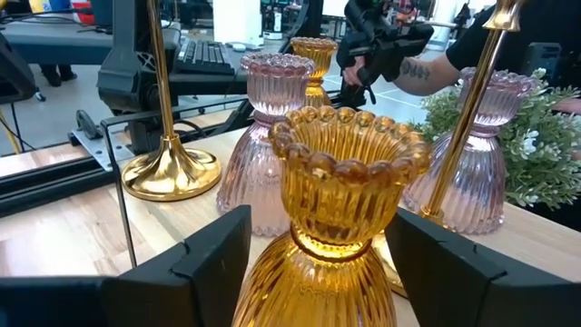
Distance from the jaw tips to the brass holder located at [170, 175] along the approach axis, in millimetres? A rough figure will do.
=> ~86 mm.
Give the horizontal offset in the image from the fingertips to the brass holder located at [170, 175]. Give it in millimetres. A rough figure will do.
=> 93 mm left.
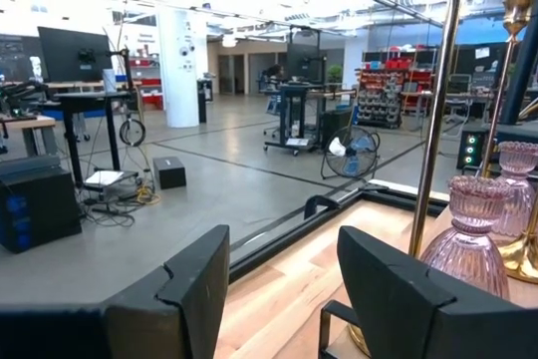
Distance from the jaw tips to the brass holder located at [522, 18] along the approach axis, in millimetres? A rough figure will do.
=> ~279 mm.
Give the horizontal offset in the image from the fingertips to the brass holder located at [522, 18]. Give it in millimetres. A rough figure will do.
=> 269 mm right.
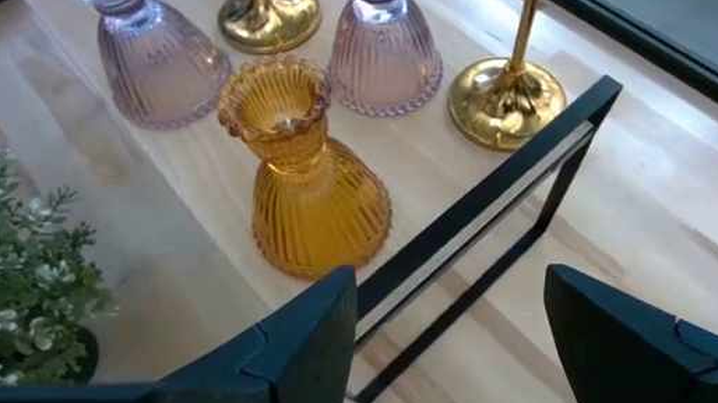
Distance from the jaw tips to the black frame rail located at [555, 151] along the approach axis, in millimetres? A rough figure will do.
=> ~129 mm.
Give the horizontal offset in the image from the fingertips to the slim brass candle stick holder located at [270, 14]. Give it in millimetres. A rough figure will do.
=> 103 mm left.
